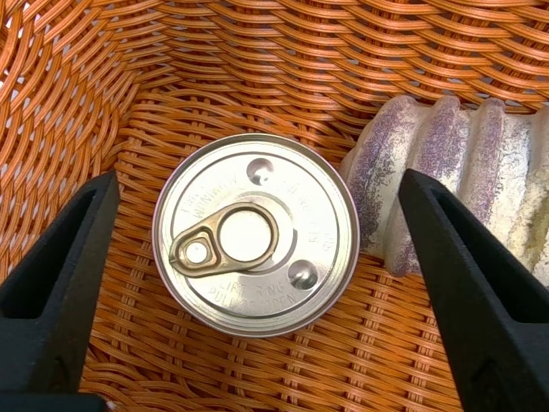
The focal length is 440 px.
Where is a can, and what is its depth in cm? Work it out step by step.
Location: (256, 226)
Opposite edges: (152, 235), (358, 235)
Apparent span = 358 - 152 = 206 px
Physical span ≈ 6.9 cm
Depth = focal length × physical span / apparent span = 440 × 6.9 / 206 = 14.7 cm
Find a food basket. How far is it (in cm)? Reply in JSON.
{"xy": [79, 64], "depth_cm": 16.6}
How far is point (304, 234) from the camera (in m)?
0.15
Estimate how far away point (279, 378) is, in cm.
16.9
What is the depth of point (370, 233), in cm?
15.0
